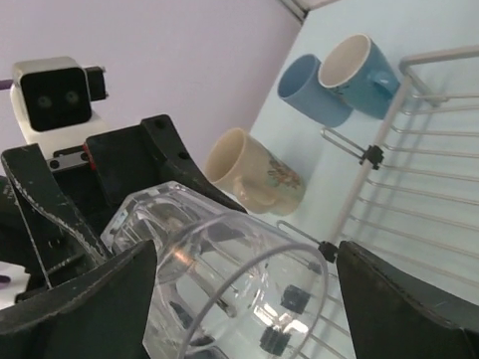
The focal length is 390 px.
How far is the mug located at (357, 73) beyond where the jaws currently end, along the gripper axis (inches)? 13.3 inches
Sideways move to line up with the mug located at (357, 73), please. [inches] right 5.2 inches
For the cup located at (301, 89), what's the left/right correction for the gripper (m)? right 0.074 metres
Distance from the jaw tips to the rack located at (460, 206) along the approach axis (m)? 0.175 metres
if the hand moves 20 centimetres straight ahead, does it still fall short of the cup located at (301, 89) yes
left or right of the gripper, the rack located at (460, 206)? right
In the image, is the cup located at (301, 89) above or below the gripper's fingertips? above
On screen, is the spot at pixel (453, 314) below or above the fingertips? below
